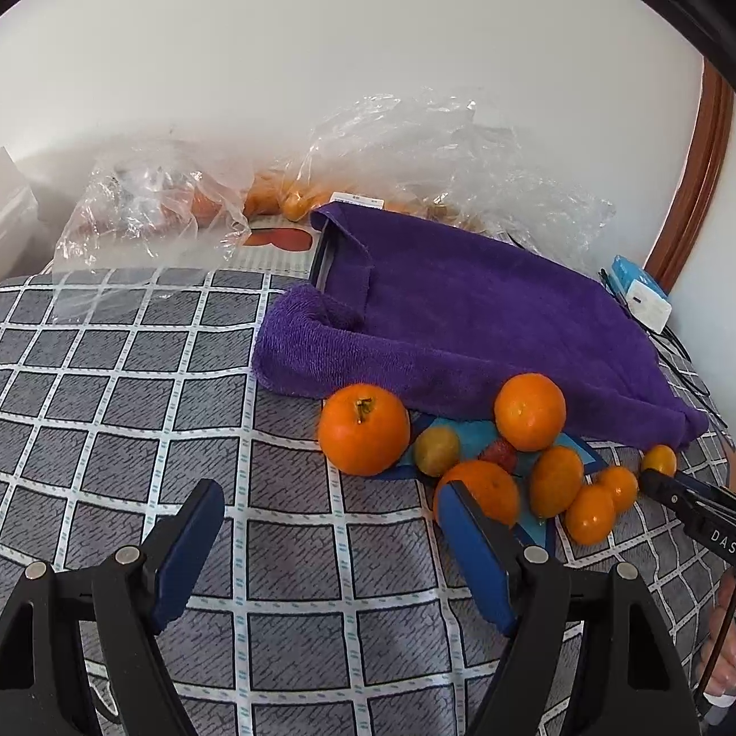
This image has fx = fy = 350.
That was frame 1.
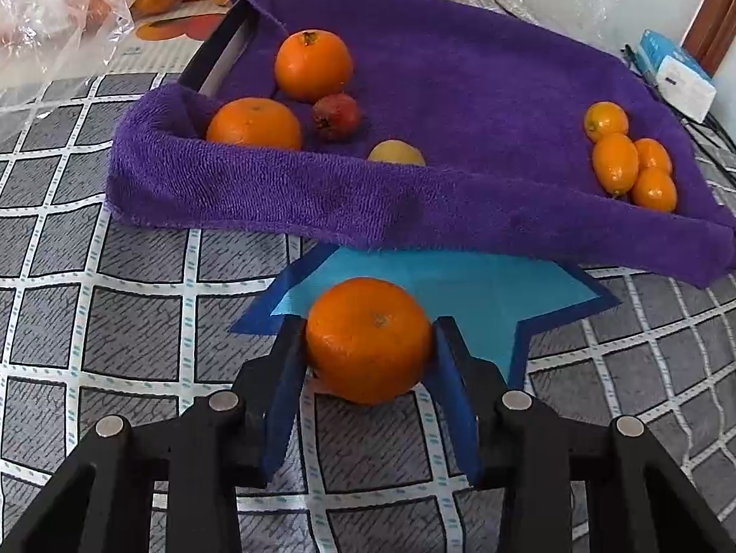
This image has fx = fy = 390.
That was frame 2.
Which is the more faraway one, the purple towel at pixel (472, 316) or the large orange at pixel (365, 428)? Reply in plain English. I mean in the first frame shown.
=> Farther: the purple towel
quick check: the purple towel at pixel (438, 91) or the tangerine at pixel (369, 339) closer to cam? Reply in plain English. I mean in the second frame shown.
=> The tangerine is closer.
